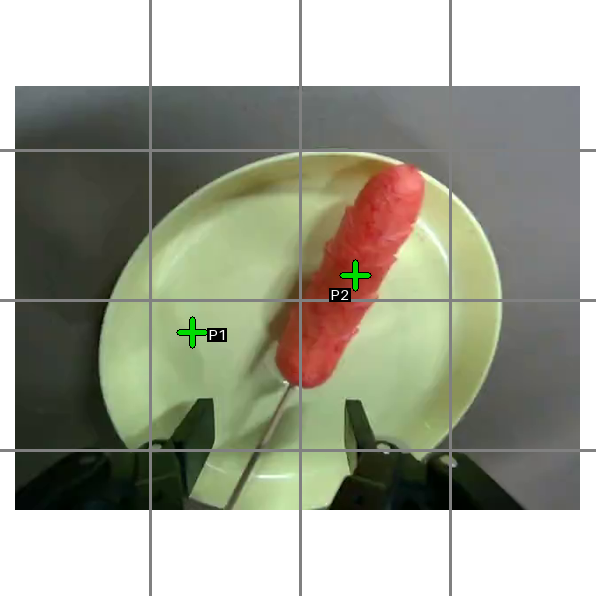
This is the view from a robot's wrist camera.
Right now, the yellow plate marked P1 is 54 mm from the gripper tips.
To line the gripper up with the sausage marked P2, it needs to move 29 mm to the right.
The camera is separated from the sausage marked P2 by 121 mm.
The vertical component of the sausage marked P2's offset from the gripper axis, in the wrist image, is 64 mm up.
